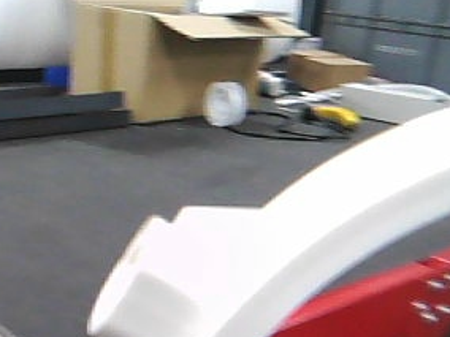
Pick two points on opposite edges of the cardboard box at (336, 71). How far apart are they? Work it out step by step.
True size: about 23.4 cm
Edge pixels: (287, 71), (371, 71)
Size in pixels = 371 - 287 = 84 px
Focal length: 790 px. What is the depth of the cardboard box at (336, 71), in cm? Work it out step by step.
Distance = focal length * true size / size in pixels = 790 * 23.4 / 84 = 220.1 cm
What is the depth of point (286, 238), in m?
0.100
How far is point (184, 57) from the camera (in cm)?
175.7
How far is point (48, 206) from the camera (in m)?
1.225
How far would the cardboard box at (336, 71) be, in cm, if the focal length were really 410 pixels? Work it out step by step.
Distance = focal length * true size / size in pixels = 410 * 23.4 / 84 = 114.2 cm
